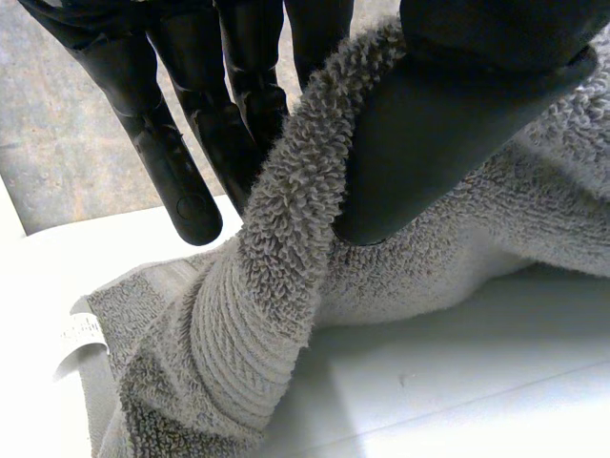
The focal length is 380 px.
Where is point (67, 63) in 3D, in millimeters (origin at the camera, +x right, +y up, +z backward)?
(-360, 254, -558)

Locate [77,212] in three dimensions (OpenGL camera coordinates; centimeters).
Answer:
(-38.4, 3.4, -62.5)

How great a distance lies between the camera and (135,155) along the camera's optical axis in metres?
0.62

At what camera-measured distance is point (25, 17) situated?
532 mm

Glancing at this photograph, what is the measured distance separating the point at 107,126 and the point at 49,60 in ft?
0.38

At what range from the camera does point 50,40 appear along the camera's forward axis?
0.55 metres

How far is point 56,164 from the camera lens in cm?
59.8

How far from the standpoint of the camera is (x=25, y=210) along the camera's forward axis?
0.60 metres

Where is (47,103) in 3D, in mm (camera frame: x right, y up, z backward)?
(-397, 198, -569)

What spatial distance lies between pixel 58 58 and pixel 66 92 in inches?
1.84

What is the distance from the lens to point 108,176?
0.62 meters

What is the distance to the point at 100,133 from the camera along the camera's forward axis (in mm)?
597

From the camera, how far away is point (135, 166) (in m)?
0.62

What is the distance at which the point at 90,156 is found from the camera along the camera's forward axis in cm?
60.4

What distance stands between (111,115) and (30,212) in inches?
8.25
